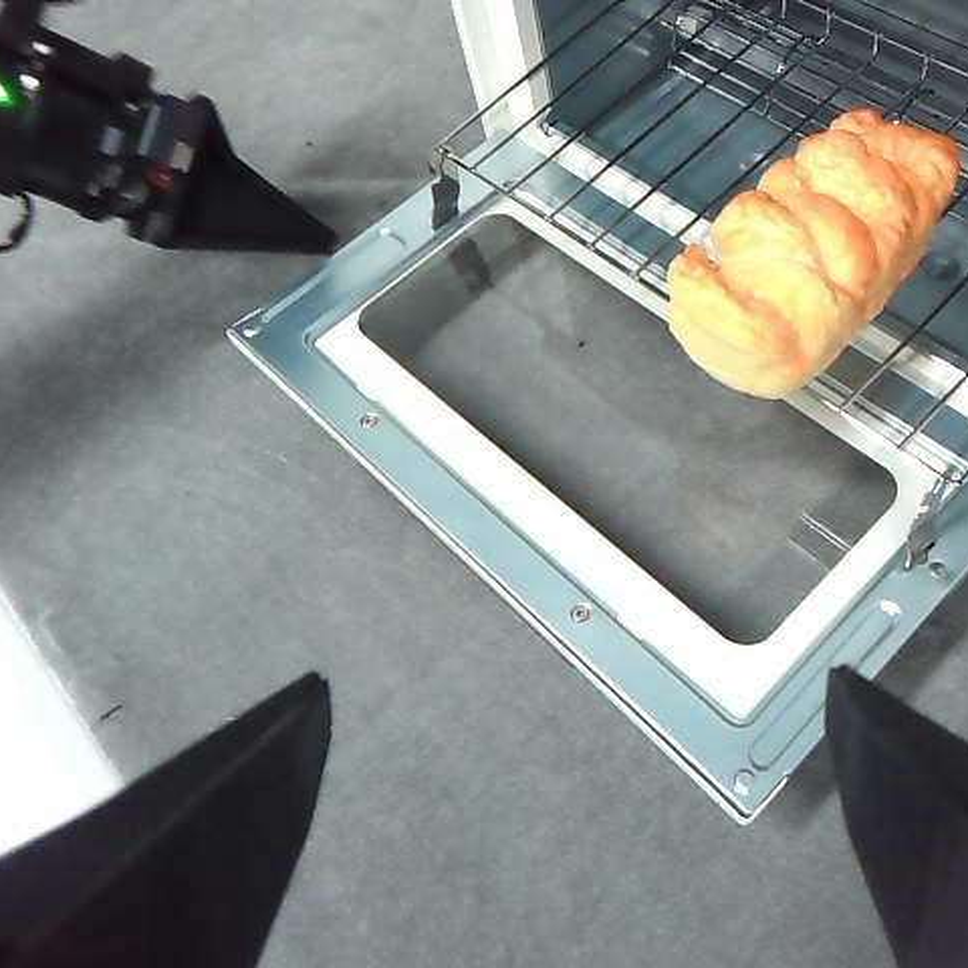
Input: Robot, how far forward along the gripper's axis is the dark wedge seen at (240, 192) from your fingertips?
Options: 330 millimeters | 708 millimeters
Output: 330 millimeters
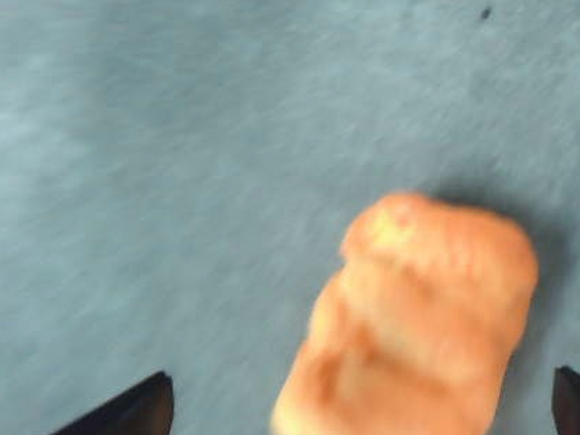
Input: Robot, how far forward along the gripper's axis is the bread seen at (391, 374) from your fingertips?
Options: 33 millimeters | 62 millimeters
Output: 33 millimeters
